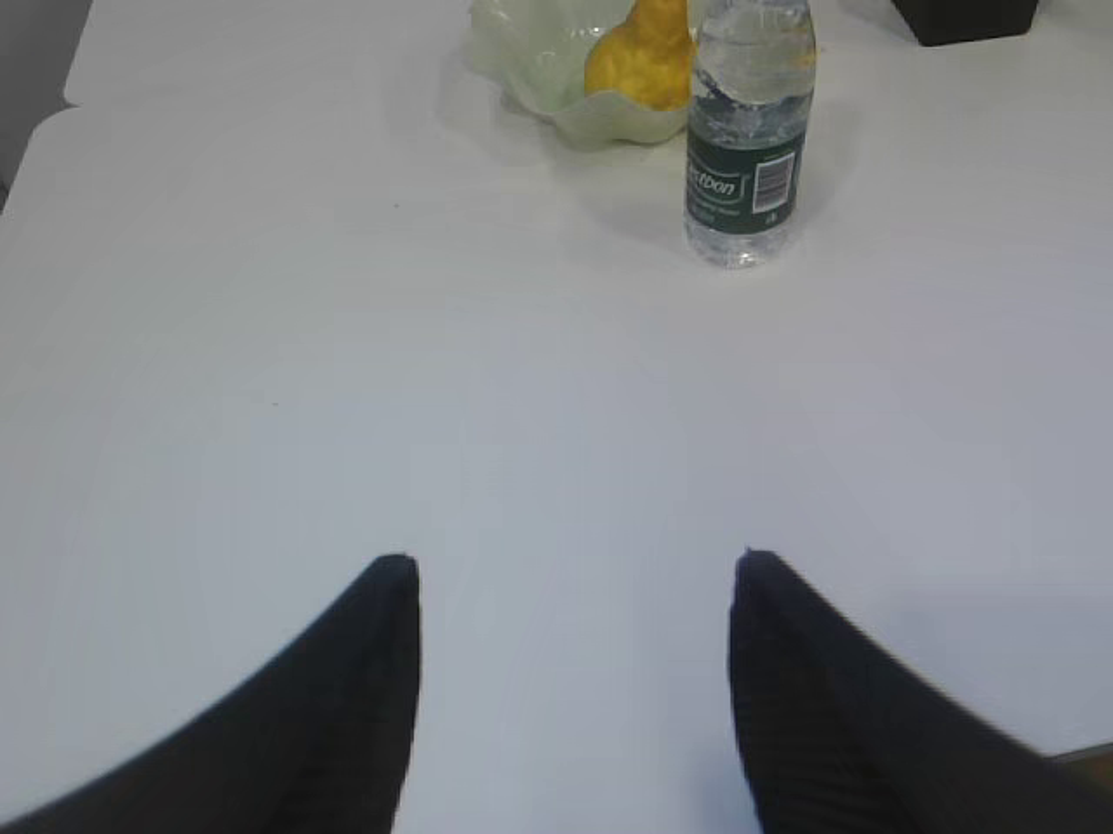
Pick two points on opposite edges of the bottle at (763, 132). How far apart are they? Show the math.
True span ≈ 5.8 cm
Opposite edges: (687, 125), (806, 137)
Span in pixels = √((806 − 687)² + (137 − 125)²) = 120 px
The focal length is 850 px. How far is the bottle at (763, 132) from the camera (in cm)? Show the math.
Depth = focal length × true span ÷ span in pixels = 850 × 5.8 ÷ 120 = 41.1 cm
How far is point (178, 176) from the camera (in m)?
0.582
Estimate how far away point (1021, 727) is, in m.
0.317
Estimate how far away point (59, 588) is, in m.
0.394
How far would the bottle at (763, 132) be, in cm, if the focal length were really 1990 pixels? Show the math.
Depth = focal length × true span ÷ span in pixels = 1990 × 5.8 ÷ 120 = 96.2 cm
